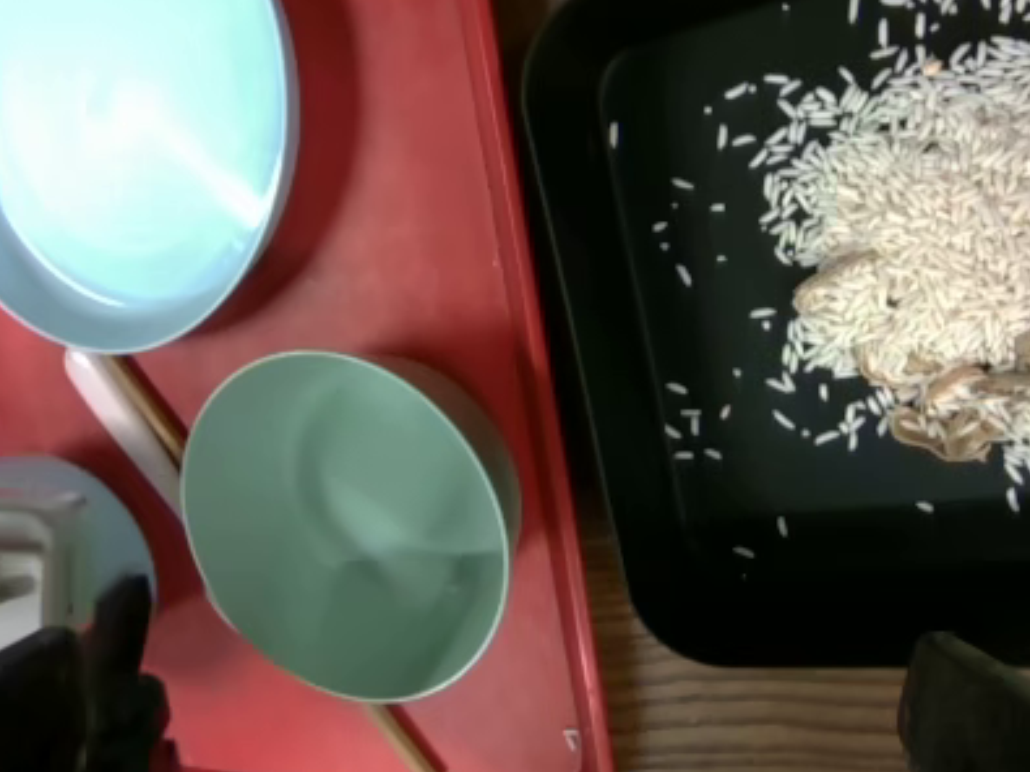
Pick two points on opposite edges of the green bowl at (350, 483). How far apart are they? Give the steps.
Physical span ≈ 11.3 cm
Edges: (330, 689), (365, 360)
Span in pixels = √((365 − 330)² + (689 − 360)²) = 331 px
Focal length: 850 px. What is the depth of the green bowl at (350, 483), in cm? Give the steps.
Depth = focal length × physical span / span in pixels = 850 × 11.3 / 331 = 29.0 cm
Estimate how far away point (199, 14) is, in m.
0.292
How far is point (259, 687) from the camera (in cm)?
36.3
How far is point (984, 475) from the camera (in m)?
0.235
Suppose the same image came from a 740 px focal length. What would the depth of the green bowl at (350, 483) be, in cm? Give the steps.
Depth = focal length × physical span / span in pixels = 740 × 11.3 / 331 = 25.3 cm
